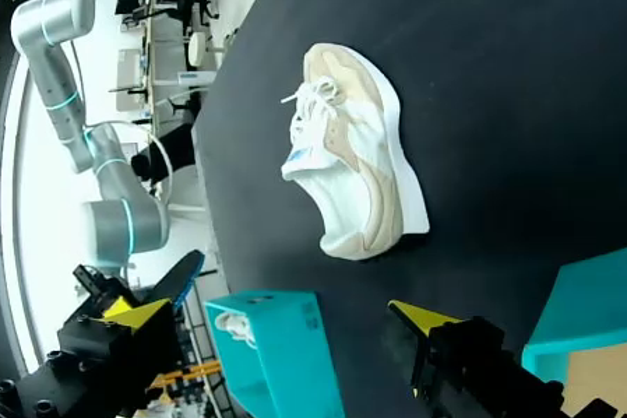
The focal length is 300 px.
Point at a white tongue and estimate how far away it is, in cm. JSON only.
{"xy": [309, 158], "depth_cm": 28.6}
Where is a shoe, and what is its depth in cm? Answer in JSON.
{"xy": [347, 160], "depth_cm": 28.2}
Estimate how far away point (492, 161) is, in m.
0.23
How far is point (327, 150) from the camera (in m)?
0.28
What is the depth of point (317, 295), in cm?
52.5
